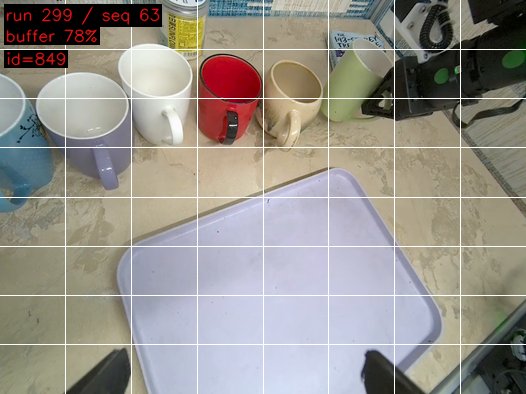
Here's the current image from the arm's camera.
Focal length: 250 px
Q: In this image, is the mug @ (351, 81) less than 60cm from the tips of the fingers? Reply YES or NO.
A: YES.
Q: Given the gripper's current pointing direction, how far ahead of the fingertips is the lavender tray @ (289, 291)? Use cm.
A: 17.6cm.
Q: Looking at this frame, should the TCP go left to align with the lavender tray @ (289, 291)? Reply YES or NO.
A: NO.
